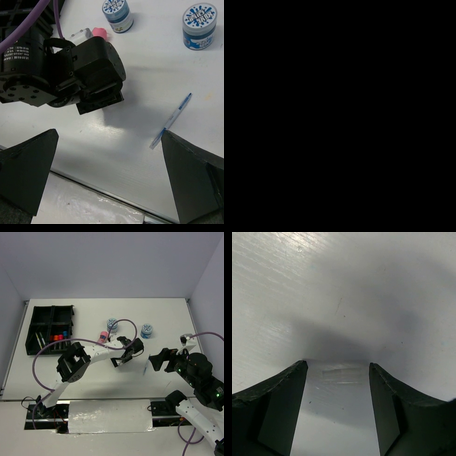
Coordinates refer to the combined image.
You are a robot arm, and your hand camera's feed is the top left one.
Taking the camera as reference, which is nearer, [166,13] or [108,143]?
[108,143]

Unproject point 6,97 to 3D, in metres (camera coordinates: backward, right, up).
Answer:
(-0.215, -0.123, 0.017)

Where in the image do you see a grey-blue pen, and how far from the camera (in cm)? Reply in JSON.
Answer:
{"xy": [170, 120], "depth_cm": 38.3}

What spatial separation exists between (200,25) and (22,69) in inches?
13.05

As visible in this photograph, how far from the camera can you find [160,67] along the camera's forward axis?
0.429 metres

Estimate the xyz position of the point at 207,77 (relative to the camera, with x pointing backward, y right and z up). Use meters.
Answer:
(-0.380, 0.202, 0.072)

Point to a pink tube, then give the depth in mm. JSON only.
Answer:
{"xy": [98, 32], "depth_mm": 487}

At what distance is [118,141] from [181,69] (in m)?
0.215

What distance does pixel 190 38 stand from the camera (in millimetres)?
376

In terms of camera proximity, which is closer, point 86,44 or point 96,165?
point 86,44

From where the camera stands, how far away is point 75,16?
597 mm

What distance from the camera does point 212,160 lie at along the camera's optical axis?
83 mm

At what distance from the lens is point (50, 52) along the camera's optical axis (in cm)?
23.9

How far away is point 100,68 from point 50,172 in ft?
1.127

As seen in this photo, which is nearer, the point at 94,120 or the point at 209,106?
the point at 209,106

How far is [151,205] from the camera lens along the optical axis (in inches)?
13.98

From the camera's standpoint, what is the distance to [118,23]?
47.0 centimetres

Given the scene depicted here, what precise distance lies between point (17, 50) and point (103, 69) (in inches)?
3.79

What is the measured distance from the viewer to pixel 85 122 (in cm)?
46.6
